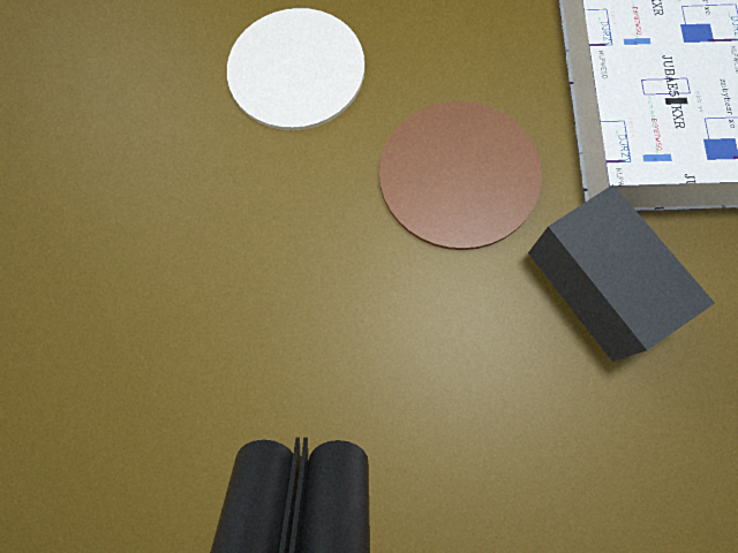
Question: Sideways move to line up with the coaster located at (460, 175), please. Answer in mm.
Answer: That's 70 mm right.

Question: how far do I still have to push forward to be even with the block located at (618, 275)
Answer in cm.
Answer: 15.1 cm in the pointing direction.

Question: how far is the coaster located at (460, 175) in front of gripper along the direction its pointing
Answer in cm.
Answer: Estimated 23.1 cm.

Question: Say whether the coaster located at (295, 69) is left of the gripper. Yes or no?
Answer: yes

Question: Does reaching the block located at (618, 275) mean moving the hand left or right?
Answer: The answer is right.

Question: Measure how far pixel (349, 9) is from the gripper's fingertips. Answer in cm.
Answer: The fingertips are 33.0 cm from pixel (349, 9).

